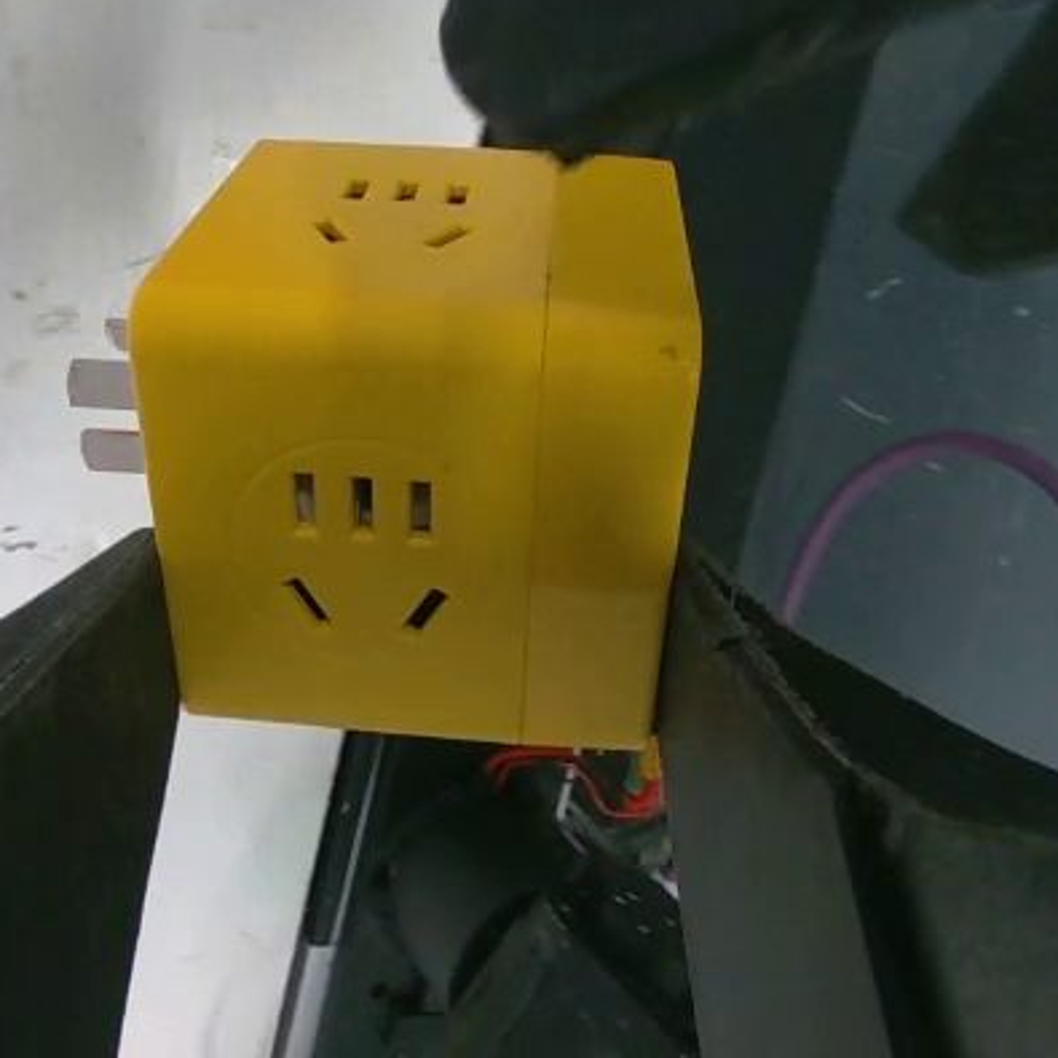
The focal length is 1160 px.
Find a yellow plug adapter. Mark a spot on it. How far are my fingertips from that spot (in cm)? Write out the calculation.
Where the fingertips would meet: at (419, 561), depth: about 14.9 cm
Yellow plug adapter: at (413, 328), depth: about 11.4 cm
Ahead = object depth - fingertip depth = 11.4 - 14.9 = -3.5 cm
Right of the fingertips: about 0.1 cm
Down from the fingertips: about -2.7 cm
Distance = sqrt(ahead^2 + right^2 + down^2) = sqrt((-3.5)^2 + 0.1^2 + (-2.7)^2) = 4.4 cm
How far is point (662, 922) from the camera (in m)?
0.29
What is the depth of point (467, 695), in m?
0.13
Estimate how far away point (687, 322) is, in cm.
11.4
